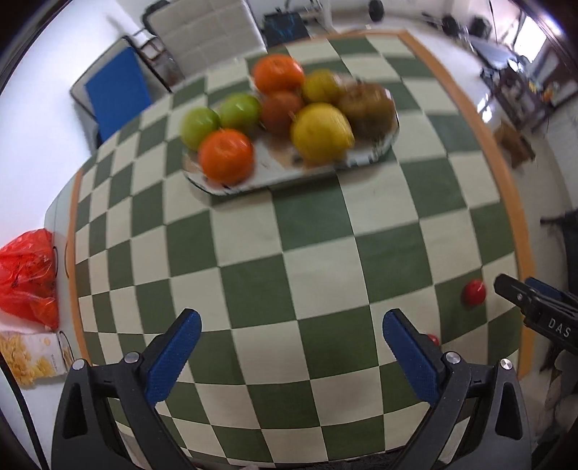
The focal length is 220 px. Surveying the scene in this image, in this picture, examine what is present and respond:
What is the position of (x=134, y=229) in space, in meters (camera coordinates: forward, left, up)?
(0.285, 0.246, 0.026)

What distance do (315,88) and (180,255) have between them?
261 millimetres

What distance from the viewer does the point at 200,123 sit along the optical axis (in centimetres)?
21.7

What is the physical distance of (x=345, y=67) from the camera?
0.261 meters

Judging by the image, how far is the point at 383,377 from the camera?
20.3 centimetres

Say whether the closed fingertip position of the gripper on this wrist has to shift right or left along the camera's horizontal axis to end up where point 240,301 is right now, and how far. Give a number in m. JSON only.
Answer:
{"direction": "left", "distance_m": 0.056}

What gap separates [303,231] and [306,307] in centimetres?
8.1

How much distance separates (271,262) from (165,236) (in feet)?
0.514

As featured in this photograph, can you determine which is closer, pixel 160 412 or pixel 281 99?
pixel 281 99

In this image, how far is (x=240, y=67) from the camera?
0.295 meters

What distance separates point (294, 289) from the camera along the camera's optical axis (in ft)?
0.765

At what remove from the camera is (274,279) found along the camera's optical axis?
0.781ft

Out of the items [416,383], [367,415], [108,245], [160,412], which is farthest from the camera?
[108,245]

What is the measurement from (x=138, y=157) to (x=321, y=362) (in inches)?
16.81

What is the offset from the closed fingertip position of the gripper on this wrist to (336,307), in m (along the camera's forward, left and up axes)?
(0.093, -0.048, -0.030)

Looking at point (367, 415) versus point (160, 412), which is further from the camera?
point (160, 412)

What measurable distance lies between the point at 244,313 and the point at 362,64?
0.408m

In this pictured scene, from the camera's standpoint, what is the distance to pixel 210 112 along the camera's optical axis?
22.2 centimetres

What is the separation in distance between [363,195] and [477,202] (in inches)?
6.33

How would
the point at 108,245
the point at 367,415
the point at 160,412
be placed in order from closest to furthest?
the point at 367,415
the point at 160,412
the point at 108,245

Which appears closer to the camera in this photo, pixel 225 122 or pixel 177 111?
pixel 225 122

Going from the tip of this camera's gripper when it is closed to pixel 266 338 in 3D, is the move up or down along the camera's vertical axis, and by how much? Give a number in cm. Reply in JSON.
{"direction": "down", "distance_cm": 6.9}

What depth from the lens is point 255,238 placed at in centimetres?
24.7

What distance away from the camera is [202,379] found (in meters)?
0.237

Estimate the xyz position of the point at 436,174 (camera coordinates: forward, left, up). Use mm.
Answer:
(220, -179, 87)

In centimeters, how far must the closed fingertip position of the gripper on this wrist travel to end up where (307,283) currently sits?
10.3

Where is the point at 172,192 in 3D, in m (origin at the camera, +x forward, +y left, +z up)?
(0.278, 0.169, 0.075)
